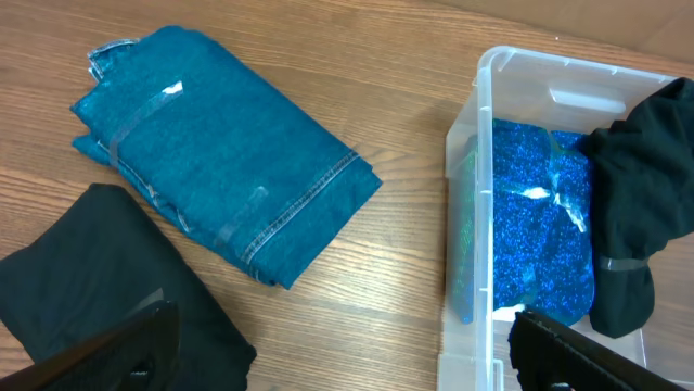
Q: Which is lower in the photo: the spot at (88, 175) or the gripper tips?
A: the gripper tips
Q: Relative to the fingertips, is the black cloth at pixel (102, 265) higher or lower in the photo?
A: higher
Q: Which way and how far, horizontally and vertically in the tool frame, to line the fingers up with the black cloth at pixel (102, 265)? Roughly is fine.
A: 23 cm left and 13 cm down
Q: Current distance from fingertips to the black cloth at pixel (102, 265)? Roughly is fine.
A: 33 cm
